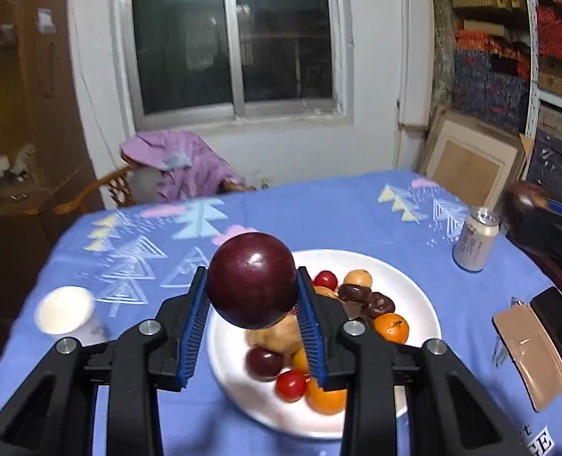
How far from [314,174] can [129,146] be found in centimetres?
95.1

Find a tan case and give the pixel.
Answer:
[527, 354]

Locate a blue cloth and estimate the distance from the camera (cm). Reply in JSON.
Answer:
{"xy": [300, 219], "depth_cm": 52.5}

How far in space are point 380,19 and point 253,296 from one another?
157.3 centimetres

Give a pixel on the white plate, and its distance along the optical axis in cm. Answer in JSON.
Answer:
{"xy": [414, 293], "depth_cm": 32.3}

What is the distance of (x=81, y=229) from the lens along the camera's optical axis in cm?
49.0

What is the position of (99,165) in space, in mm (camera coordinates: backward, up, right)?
(-1211, 314, -930)

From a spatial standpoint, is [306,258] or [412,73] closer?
[306,258]

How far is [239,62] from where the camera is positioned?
121.4cm

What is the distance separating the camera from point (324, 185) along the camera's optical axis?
0.628 m

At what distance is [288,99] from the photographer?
1.392 m

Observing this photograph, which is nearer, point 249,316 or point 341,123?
point 249,316

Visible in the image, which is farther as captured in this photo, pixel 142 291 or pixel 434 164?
pixel 434 164

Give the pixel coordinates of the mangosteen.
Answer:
[522, 197]

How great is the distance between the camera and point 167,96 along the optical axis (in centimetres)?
126.8

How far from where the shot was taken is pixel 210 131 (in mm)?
1297

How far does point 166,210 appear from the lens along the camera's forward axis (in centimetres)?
55.2

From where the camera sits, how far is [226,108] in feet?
4.433

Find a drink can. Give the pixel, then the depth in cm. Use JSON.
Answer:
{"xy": [476, 240], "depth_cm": 35.8}

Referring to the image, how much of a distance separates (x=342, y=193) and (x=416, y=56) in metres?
1.198

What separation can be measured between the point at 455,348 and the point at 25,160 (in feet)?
5.060

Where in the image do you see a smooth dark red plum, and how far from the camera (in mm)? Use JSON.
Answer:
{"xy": [252, 279], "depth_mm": 101}

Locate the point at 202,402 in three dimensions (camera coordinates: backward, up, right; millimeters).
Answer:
(-241, -181, -74)
